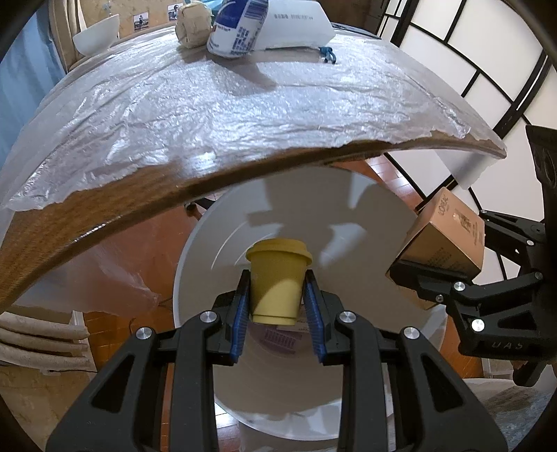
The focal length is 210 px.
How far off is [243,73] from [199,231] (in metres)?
0.129

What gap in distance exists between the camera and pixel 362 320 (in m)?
0.074

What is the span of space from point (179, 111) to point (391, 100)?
147 mm

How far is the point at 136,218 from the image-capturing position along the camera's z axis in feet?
0.237

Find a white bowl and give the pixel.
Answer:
(95, 35)

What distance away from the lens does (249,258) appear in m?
0.110

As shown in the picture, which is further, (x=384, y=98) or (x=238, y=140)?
(x=384, y=98)

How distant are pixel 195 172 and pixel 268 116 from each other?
0.151ft

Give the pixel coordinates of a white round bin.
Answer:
(208, 261)

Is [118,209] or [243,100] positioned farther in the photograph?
[243,100]

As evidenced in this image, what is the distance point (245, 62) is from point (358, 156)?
11.1 cm

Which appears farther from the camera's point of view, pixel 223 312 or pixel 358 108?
pixel 358 108

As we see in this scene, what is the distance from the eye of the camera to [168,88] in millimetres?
102

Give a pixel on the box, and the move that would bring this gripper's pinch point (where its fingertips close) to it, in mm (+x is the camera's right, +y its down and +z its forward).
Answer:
(449, 239), offset (92, -28, -44)

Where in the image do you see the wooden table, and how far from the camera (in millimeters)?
[104, 216], 64 millimeters

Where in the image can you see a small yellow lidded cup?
[277,280]

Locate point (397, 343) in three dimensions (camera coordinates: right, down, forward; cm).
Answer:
(4.6, 4.4, 6.3)

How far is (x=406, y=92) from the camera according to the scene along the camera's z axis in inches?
5.64

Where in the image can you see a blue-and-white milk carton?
[240,24]

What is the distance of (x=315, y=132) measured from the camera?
93 millimetres

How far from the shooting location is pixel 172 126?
0.086 m

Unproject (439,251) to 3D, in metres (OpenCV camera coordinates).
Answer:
(0.092, 0.014, 0.094)

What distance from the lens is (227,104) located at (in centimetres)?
9.6
